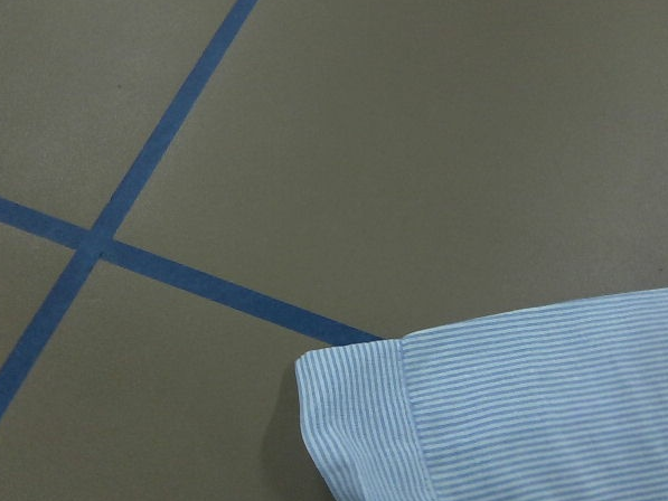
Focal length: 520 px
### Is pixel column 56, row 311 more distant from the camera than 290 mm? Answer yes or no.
no

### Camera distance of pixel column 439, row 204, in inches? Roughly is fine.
9 in

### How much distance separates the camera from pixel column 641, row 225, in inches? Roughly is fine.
10 in

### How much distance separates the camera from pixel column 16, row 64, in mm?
250 mm

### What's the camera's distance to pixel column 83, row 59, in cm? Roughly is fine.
26 cm

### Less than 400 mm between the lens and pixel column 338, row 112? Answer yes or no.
yes

